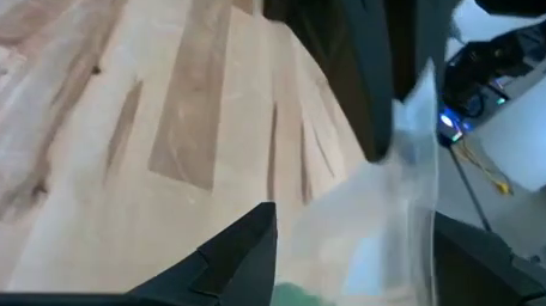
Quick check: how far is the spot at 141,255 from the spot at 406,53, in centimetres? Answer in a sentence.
The vector from the spot at 141,255 to the spot at 406,53 has a length of 17 cm.
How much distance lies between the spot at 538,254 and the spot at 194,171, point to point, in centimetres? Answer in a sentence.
Measured point to point, the spot at 538,254 and the spot at 194,171 are 265 cm apart.
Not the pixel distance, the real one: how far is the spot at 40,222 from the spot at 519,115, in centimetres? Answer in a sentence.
The spot at 519,115 lies at a distance from the spot at 40,222 of about 358 cm.
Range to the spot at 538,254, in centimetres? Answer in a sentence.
As far as I can tell, the spot at 538,254 is 224 cm from the camera.
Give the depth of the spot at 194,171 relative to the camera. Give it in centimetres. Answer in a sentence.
The camera sees the spot at 194,171 at a depth of 27 cm.
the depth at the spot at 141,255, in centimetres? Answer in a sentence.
The range from the camera to the spot at 141,255 is 21 cm.
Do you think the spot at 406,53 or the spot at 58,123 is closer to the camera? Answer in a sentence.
Between the spot at 406,53 and the spot at 58,123, the lens is nearest to the spot at 406,53.
